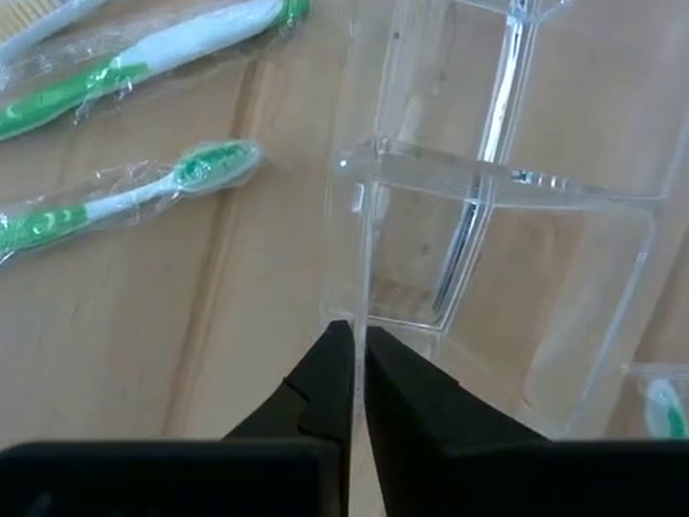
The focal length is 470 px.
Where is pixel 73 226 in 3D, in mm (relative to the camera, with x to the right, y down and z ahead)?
(-97, -12, 160)

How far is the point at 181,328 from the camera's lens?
0.176 meters

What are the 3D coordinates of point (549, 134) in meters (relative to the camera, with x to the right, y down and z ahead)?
(0.079, -0.048, 0.186)

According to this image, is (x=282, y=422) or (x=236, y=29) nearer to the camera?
(x=282, y=422)

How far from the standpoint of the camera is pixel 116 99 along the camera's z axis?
157 mm

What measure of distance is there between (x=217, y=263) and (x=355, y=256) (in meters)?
0.053

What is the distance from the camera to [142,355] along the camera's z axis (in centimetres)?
17.6

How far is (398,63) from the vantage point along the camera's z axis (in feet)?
0.567

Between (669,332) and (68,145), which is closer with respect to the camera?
(68,145)

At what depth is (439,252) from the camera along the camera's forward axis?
18.7 centimetres

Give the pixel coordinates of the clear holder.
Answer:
(504, 273)

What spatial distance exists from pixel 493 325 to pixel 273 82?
129mm

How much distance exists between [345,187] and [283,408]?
0.121 metres

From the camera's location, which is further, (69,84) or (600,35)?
(600,35)

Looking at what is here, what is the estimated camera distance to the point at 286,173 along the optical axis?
17.3cm

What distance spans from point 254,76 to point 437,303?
0.366 feet

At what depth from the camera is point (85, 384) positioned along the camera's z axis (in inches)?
6.85

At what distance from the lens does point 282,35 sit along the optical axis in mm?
164
